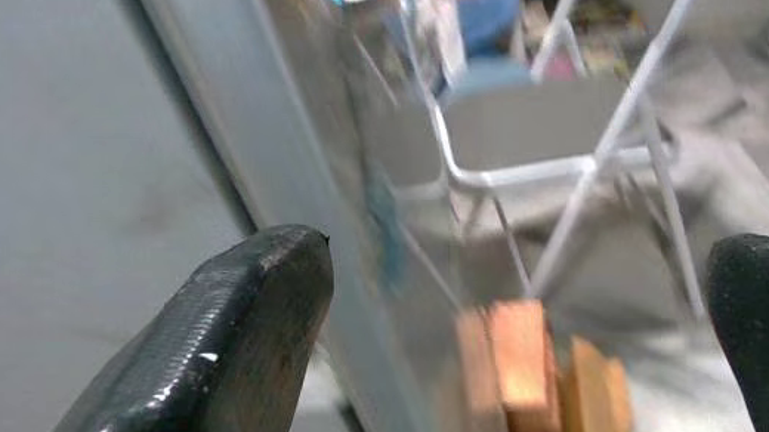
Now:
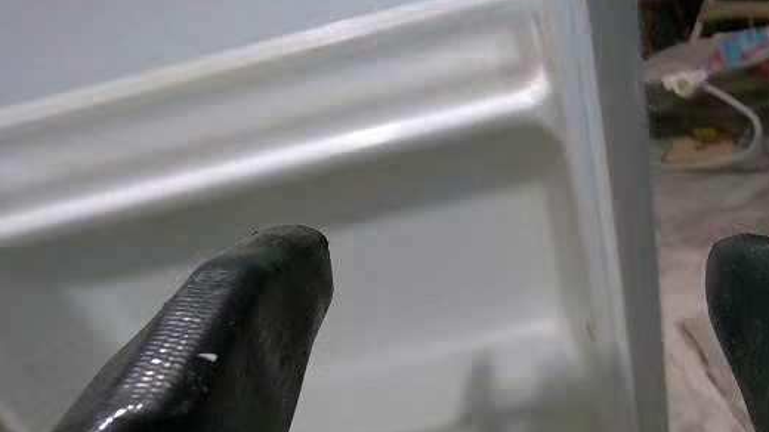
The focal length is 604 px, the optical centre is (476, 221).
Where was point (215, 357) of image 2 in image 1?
on the gripper
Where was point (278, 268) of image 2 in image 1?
on the gripper
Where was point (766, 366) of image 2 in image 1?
on the gripper
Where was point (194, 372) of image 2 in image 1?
on the gripper
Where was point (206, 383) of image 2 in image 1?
on the gripper
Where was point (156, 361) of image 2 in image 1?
on the gripper
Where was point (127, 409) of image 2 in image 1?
on the gripper
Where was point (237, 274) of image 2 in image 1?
on the gripper
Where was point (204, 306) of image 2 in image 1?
on the gripper
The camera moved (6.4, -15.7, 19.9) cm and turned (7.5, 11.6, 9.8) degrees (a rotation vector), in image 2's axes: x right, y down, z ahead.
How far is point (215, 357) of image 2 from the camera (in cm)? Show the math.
In image 1: it moves with the camera, so can't triangulate
Depth by eye ~ 6.2 cm
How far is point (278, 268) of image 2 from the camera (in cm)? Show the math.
In image 1: it moves with the camera, so can't triangulate
Depth by eye ~ 7.9 cm
